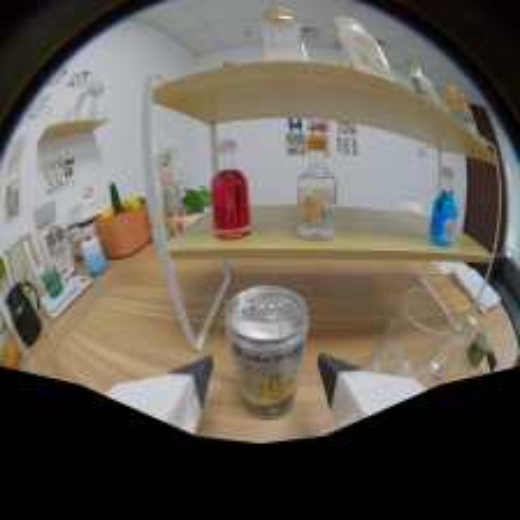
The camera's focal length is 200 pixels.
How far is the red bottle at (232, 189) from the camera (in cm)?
18.9
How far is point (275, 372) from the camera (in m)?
0.117
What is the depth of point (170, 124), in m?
1.254
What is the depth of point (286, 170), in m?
1.787
